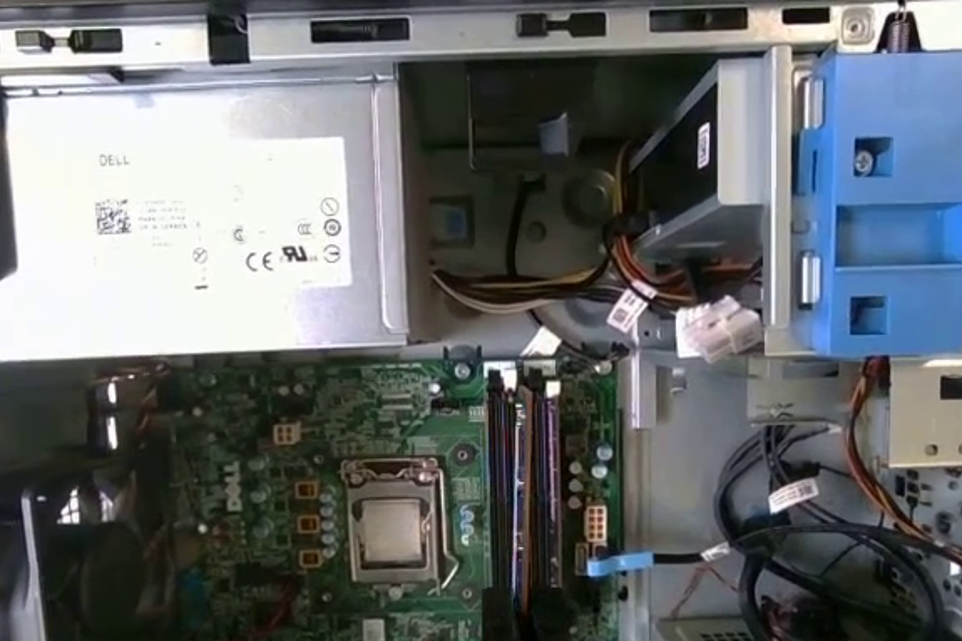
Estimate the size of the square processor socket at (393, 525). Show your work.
Actual size ~ 6.5 cm
Opposite edges: (391, 459), (396, 583)
Size in pixels = sqrt((396 - 391)**2 + (583 - 459)**2) = 124 px
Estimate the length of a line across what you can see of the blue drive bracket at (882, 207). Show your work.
Actual size ~ 8.0 cm
Opposite edges: (877, 353), (888, 54)
Size in pixels = sqrt((888 - 877)**2 + (353 - 54)**2) = 299 px
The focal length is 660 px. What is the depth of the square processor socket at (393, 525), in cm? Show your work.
Distance from the camera = focal length * actual size / size in pixels = 660 * 6.5 / 124 = 34.6 cm
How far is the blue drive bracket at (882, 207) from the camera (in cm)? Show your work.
Distance from the camera = focal length * actual size / size in pixels = 660 * 8.0 / 299 = 17.7 cm
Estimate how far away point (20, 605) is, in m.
0.210
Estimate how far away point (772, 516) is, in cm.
35.5
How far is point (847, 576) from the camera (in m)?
0.364
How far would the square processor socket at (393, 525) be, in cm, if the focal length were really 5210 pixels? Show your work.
Distance from the camera = focal length * actual size / size in pixels = 5210 * 6.5 / 124 = 273.1 cm
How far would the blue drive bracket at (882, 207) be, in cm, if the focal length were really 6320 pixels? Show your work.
Distance from the camera = focal length * actual size / size in pixels = 6320 * 8.0 / 299 = 169.1 cm
